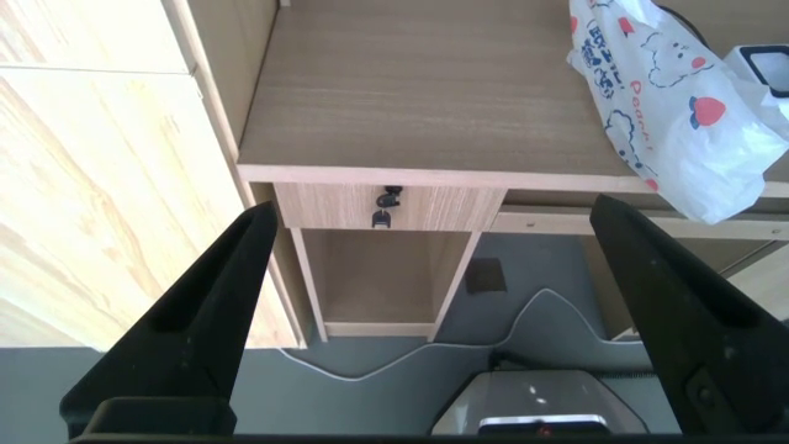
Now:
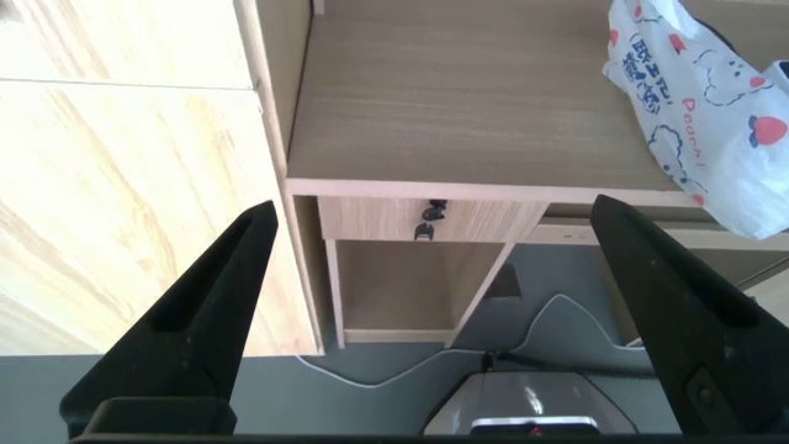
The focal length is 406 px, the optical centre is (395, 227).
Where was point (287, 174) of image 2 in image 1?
[238, 160]
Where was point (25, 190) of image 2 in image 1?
out of view
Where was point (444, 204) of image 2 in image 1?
[399, 190]
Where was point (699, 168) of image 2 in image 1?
[648, 152]
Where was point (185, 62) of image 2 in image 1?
[118, 46]
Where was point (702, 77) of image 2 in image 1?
[647, 59]
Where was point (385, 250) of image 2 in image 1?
[367, 245]
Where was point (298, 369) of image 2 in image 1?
[282, 363]
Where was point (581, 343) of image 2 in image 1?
[565, 337]
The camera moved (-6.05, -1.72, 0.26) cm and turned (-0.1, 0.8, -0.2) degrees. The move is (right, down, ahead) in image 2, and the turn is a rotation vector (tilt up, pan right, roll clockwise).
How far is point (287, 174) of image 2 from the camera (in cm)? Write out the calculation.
Match in image 1: (238, 160)
Lens distortion: small
With the camera's turn undone = (238, 160) rotated by (0.1, -0.8, 0.2) degrees = (232, 158)
Shift in x = 232 − 287 = -55 px
Pixels from centre = 232 − 395 = -163 px
Depth = (focal length × move right − pixels from centre × move ahead) ÷ shift = (406 × (-6.05) − (-163) × 0.26) ÷ (-55) = (-2456.3 − (-42.38)) ÷ (-55) = -2413.92 ÷ (-55) = 43.9 cm
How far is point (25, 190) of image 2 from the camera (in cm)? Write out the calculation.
Match in image 1: out of view, so can't triangulate
Estimated depth ≈ 42.3 cm
